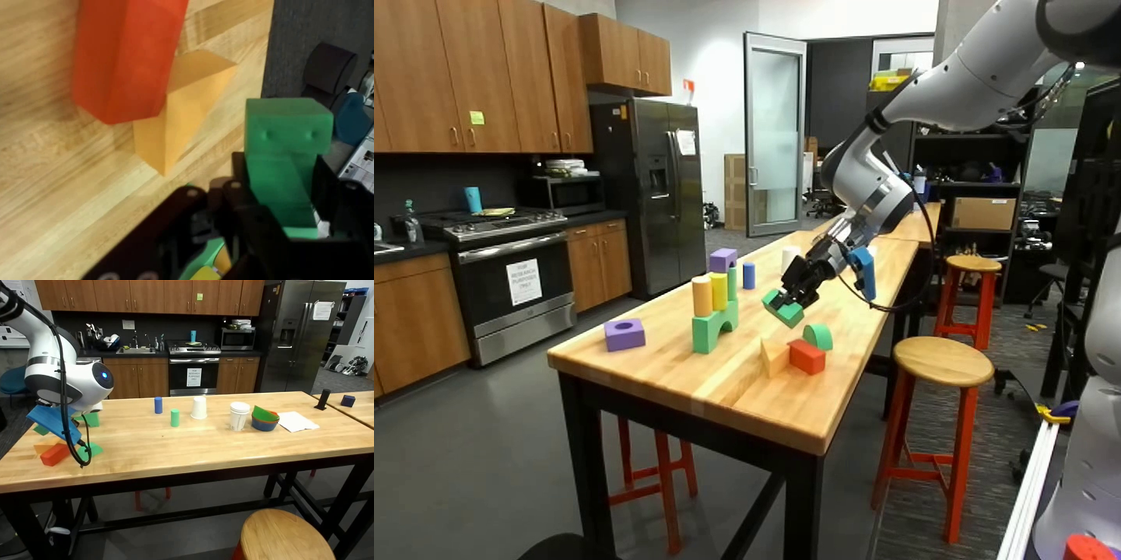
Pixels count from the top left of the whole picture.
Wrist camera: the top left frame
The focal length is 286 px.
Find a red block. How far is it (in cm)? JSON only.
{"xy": [128, 62], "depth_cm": 14.0}
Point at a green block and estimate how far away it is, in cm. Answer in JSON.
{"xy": [289, 127], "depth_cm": 13.7}
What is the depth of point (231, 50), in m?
0.268
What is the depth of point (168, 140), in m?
0.192
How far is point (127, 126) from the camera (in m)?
0.209
